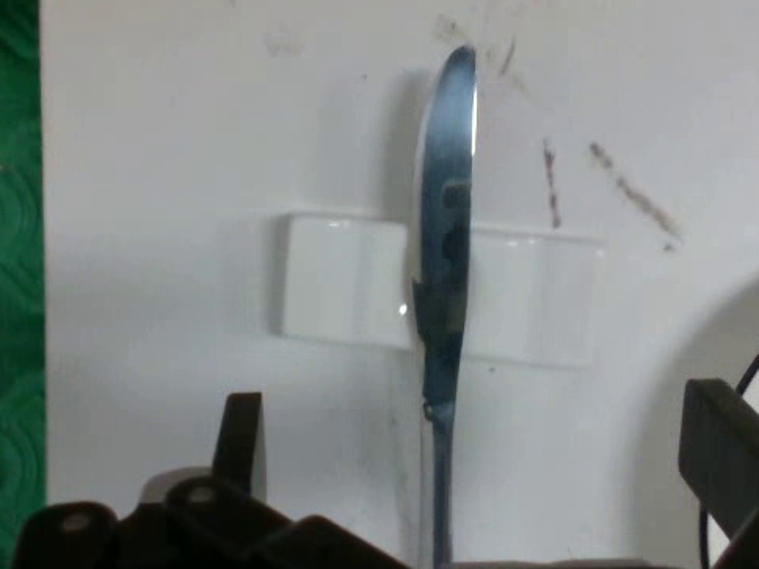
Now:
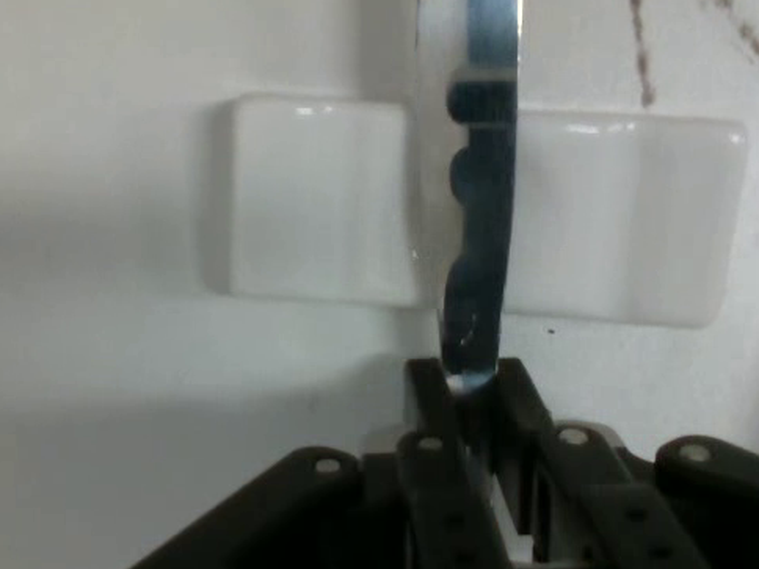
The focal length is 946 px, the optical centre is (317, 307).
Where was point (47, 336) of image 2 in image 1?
[164, 359]
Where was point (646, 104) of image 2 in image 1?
[555, 227]
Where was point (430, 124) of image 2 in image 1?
[410, 236]
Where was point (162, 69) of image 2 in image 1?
[247, 193]
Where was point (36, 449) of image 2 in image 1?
[153, 432]
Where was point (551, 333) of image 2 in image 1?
[491, 370]
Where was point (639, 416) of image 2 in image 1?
[547, 430]
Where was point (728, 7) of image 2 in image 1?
[609, 167]
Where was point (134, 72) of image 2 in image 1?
[229, 195]
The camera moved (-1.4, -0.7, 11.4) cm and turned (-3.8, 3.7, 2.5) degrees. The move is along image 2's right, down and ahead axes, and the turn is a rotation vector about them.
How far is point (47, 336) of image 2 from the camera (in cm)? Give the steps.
Same point in image 1: (164, 359)
Lens distortion: small
Corrected for the turn = (164, 359) rotated by (3.8, -3.7, -2.5) degrees = (102, 305)
Parallax in x = 102 - 47 = 55 px
Pixels from centre = 102 - 317 = -215 px
Depth = (focal length · move right - pixels from centre · move ahead) / parallax = (946 · (-1.4) - (-215) · 11.4) / 55 = (-1324.4 - (-2451)) / 55 = 1126.6 / 55 = 20.5 cm
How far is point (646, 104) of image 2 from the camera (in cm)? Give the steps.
Same point in image 1: (555, 227)
Lens distortion: small
Corrected for the turn = (555, 227) rotated by (3.8, -3.7, -2.5) degrees = (488, 156)
Parallax in x = 488 - 646 = -158 px
Pixels from centre = 488 - 317 = 171 px
Depth = (focal length · move right - pixels from centre · move ahead) / parallax = (946 · (-1.4) - 171 · 11.4) / (-158) = (-1324.4 - 1949.4) / (-158) = -3273.8 / (-158) = 20.7 cm
